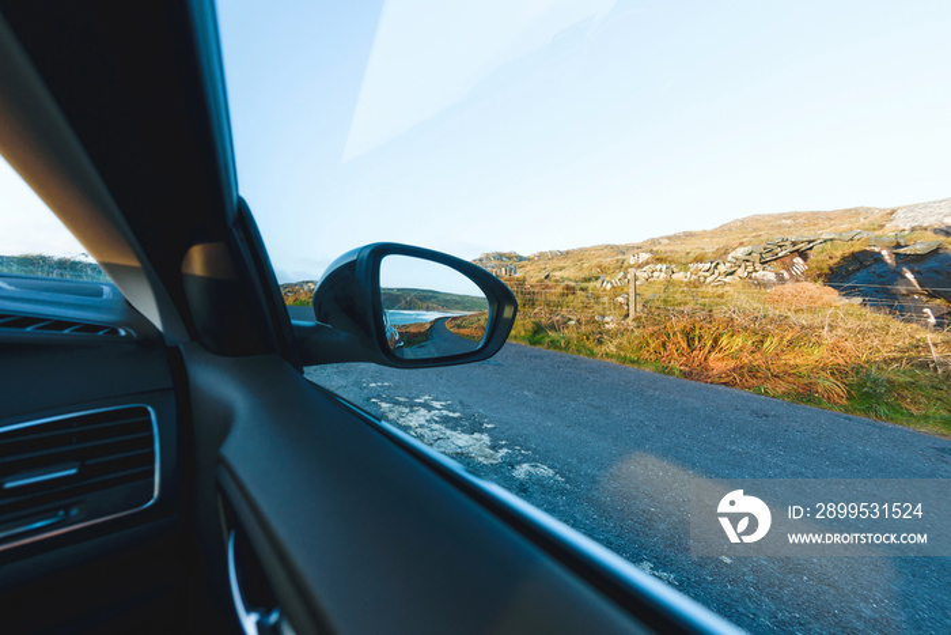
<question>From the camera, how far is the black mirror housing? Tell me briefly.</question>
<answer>About 463mm.</answer>
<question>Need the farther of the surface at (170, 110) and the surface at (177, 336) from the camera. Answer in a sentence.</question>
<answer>That would be the surface at (177, 336).</answer>
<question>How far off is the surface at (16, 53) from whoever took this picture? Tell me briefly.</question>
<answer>Approximately 310mm.</answer>
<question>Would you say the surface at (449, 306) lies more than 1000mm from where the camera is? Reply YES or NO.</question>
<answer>NO</answer>
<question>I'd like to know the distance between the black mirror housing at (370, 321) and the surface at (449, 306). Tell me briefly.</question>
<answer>roughly 179mm</answer>
